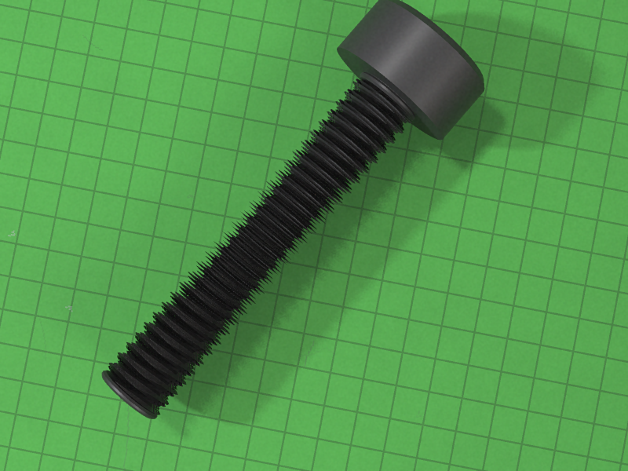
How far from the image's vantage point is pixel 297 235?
362 millimetres

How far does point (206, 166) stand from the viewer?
38.5 cm

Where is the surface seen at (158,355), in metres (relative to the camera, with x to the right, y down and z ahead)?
(-0.041, 0.032, 0.357)

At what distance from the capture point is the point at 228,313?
363 mm

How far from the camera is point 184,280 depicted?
1.260 ft

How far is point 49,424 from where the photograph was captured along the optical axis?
383 mm

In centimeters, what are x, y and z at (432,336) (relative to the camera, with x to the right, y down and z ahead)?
(3.4, 2.9, 38.3)

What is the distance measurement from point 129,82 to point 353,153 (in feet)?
0.238

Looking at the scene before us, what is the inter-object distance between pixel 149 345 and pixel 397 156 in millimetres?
89

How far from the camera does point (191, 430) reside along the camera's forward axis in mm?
382

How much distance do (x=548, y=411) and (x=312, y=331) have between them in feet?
0.231

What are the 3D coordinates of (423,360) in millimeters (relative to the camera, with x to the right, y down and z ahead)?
(31, 36, 383)

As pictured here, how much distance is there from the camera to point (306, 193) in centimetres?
35.8

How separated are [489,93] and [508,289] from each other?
0.056 metres

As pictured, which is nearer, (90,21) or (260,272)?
(260,272)

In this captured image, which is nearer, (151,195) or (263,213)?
(263,213)

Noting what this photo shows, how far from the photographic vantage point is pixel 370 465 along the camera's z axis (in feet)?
1.252

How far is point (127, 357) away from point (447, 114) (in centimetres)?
10.7

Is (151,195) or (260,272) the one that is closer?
(260,272)

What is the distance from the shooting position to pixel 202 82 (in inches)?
15.21

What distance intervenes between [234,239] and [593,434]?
116 mm
